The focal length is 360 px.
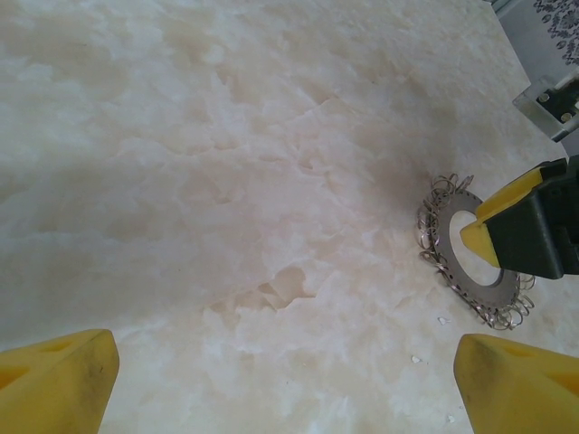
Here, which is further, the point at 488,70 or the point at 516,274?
the point at 488,70

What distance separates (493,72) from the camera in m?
0.561

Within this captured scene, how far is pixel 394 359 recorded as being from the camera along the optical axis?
280 millimetres

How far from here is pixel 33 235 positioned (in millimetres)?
196

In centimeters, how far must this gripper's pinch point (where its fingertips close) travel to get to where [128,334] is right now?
14.3

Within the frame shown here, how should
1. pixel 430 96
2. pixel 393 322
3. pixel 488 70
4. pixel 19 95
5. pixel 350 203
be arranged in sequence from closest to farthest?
pixel 19 95
pixel 393 322
pixel 350 203
pixel 430 96
pixel 488 70

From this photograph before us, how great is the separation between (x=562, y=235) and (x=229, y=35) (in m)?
0.303

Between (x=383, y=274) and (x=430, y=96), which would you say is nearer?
(x=383, y=274)

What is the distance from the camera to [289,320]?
0.250m

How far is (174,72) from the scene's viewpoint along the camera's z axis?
277 mm

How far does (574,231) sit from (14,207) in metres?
0.336

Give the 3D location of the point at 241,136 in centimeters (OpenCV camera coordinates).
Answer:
(-3.4, -6.8, 28.6)

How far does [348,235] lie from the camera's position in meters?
0.303

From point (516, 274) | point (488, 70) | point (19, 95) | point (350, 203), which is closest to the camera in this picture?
point (19, 95)

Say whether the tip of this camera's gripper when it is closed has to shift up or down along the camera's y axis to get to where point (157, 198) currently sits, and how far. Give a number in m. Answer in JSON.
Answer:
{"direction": "up", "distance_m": 0.049}

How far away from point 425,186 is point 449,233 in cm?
5.4

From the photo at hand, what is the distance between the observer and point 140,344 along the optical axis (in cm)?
20.2

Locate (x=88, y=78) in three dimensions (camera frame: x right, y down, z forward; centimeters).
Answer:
(-13.4, -9.8, 24.3)

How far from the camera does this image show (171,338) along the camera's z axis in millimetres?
211

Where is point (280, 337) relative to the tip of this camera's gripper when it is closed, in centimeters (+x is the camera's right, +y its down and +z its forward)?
(-0.3, 4.6, 14.9)

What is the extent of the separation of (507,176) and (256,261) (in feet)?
1.281

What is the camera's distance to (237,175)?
10.69 inches

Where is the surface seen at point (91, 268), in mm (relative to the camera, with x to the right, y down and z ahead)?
(-110, 28, 204)

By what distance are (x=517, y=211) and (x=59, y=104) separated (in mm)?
308

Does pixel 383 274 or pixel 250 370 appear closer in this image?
pixel 250 370

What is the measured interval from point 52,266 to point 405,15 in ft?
1.707

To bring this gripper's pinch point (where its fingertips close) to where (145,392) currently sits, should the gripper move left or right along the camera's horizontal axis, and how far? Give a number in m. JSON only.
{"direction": "left", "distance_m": 0.077}
